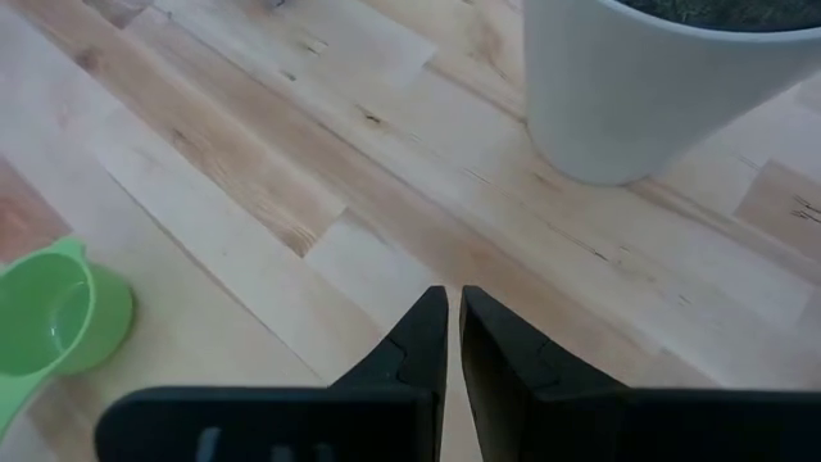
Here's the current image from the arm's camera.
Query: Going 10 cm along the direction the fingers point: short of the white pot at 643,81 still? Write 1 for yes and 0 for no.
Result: 0
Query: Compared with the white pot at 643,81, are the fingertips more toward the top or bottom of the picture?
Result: bottom
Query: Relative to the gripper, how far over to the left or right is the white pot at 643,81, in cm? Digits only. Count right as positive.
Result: 7.0
